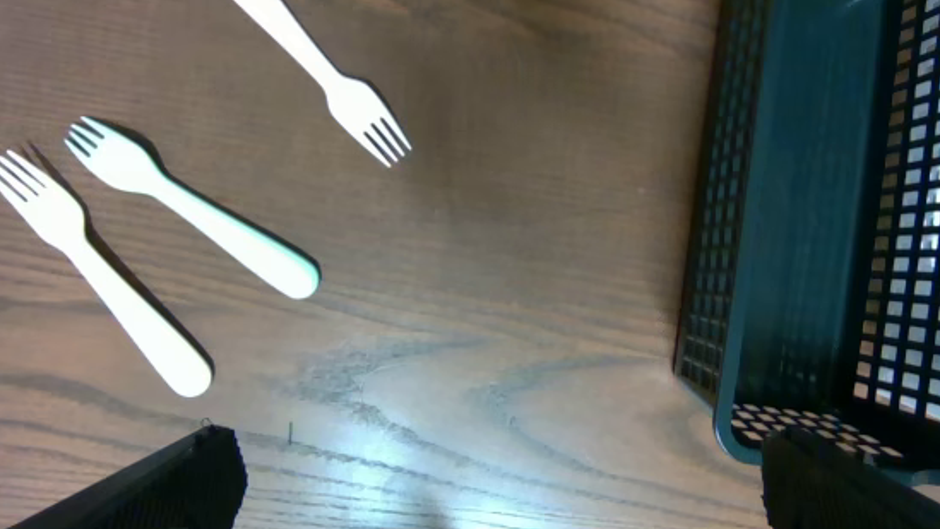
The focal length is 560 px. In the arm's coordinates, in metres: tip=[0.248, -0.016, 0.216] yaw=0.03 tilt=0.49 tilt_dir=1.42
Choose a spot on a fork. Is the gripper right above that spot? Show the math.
Fork: at (47, 206)
Going straight down, the gripper lands at: (453, 329)
Gap right in the image: about -0.223 m
Gap up in the image: about 0.068 m
Image right, in the arm's axes = (cos(yaw), sin(yaw)) = (cos(0.03), sin(0.03)) = (1.000, 0.030)
Image up, in the arm's axes = (-sin(yaw), cos(yaw)) = (-0.030, 1.000)
Move = gap right * image right + gap up * image up = -0.223 * (1.000, 0.030) + 0.068 * (-0.030, 1.000) = (-0.225, 0.061) m
Target = tip + move = (0.248, -0.016) + (-0.225, 0.061) = (0.023, 0.045) m
Length of the move = sqrt((-0.225)^2 + 0.061^2) = 0.233 m
Lined up (within 0.02 m)? 0.233 >= 0.02, so no
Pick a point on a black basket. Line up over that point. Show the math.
Black basket: at (872, 60)
Going straight down, the gripper lands at: (453, 329)
Gap right in the image: about 0.256 m
Gap up in the image: about 0.165 m
Image right, in the arm's axes = (cos(yaw), sin(yaw)) = (cos(0.03), sin(0.03)) = (1.000, 0.030)
Image up, in the arm's axes = (-sin(yaw), cos(yaw)) = (-0.030, 1.000)
Move = gap right * image right + gap up * image up = 0.256 * (1.000, 0.030) + 0.165 * (-0.030, 1.000) = (0.251, 0.173) m
Target = tip + move = (0.248, -0.016) + (0.251, 0.173) = (0.499, 0.157) m
Length of the move = sqrt(0.251^2 + 0.173^2) = 0.305 m
Lined up already (within 0.02 m)? 0.305 >= 0.02, so no
